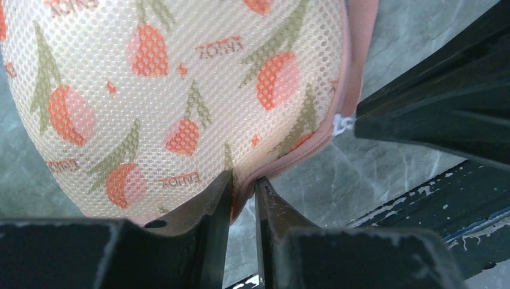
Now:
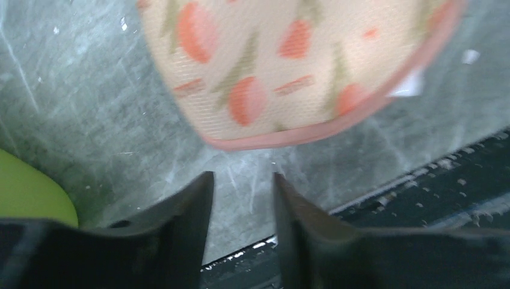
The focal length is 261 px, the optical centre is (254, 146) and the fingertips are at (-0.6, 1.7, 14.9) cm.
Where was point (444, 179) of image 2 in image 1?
[425, 206]
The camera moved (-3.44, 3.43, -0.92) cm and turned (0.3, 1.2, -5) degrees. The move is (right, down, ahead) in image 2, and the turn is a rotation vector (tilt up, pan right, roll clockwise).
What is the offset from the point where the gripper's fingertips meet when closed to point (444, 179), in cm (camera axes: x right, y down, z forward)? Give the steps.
Match in image 1: (425, 206)
Lens distortion: small
Corrected for the turn = (425, 206) rotated by (-0.3, -1.2, 5) degrees = (412, 221)
Shift in y = 221 - 179 = 42 px
Pixels from centre = 221 - 146 = 75 px
Depth = (focal length * move down - pixels from centre * move ahead) / shift = (261 * 3.43 - 75 * (-0.92)) / 42 = (895.23 - (-69)) / 42 = 964.23 / 42 = 23.0 cm
Right of the camera: about 17.0 cm
Down from the camera: about 3.0 cm
Offset = (right, down, depth) - fingertips = (17.0, 3.0, 23.0) - (-0.6, 1.7, 14.9) = (17.6, 1.3, 8.1) cm
Between the fingers? no
